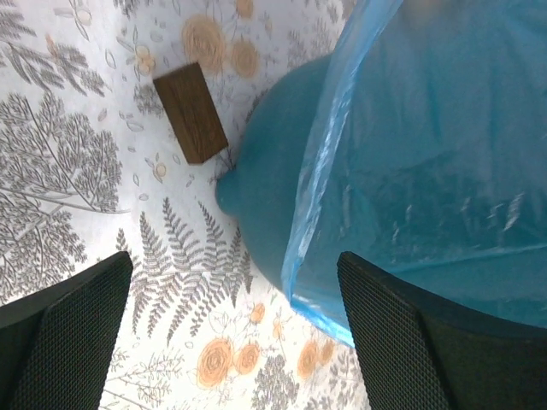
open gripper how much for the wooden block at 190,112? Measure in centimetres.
3.1 centimetres.
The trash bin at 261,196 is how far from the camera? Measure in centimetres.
24.4 centimetres.
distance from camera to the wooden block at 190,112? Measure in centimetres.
23.1 centimetres.
